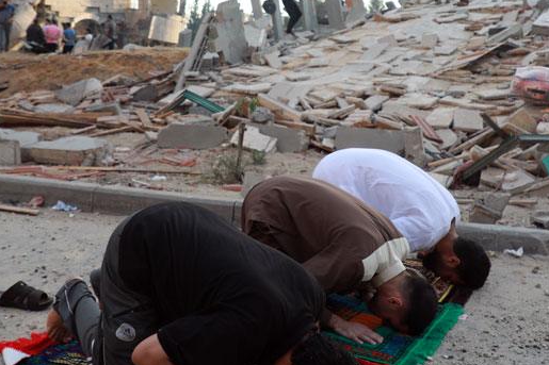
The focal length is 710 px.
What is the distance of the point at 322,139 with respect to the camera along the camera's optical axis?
9590mm

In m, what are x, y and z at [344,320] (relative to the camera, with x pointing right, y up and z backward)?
(0.39, -0.76, -3.99)

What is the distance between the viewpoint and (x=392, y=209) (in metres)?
4.39

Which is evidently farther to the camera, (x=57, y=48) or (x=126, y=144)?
(x=57, y=48)

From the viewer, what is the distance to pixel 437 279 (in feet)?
15.6

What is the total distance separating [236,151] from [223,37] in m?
7.36

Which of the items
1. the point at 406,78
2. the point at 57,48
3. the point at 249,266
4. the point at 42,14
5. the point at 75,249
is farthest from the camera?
the point at 42,14

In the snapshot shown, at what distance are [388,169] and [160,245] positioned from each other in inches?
79.4

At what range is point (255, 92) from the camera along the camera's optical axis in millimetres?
12343

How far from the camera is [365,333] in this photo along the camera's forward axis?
12.6ft

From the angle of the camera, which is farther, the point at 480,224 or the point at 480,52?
the point at 480,52

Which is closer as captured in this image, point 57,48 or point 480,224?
point 480,224

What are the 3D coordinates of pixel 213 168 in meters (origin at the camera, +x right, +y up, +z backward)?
(-0.68, 0.16, -8.11)

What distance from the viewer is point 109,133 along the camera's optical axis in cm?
1044

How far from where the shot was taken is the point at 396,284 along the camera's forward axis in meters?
3.77

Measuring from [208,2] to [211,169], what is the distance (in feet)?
133

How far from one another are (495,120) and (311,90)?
3.89m

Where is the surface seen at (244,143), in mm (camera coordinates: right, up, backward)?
(-370, 499, -8945)

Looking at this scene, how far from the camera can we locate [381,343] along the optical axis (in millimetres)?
3799

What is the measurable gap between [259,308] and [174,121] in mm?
8363

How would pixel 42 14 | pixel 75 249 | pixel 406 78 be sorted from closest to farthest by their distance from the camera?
pixel 75 249 < pixel 406 78 < pixel 42 14

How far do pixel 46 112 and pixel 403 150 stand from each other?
6173mm

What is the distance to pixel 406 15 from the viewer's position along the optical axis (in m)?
19.6
